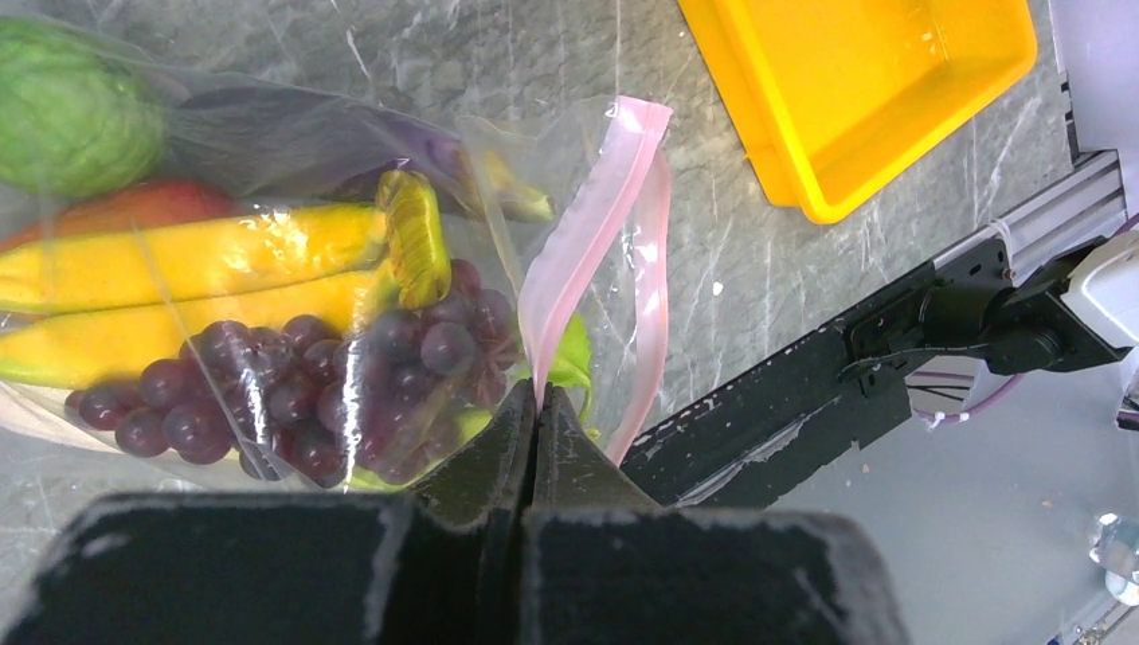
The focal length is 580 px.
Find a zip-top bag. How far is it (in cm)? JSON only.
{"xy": [269, 121], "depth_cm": 30.2}
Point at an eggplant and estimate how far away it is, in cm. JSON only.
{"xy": [404, 141], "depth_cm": 32.8}
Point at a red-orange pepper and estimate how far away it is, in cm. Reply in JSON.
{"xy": [126, 207], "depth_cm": 25.0}
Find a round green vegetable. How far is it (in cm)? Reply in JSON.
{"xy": [73, 113], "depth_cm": 23.8}
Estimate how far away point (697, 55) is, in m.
0.408
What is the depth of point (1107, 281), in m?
0.363
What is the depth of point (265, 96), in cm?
30.8
